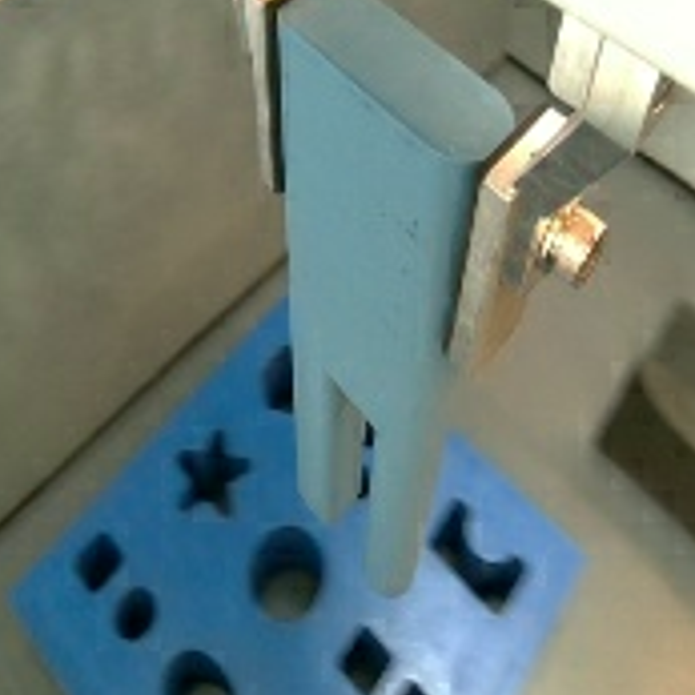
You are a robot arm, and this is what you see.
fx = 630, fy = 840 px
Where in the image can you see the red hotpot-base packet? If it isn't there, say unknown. unknown
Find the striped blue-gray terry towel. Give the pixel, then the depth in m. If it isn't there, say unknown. unknown
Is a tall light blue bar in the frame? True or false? true
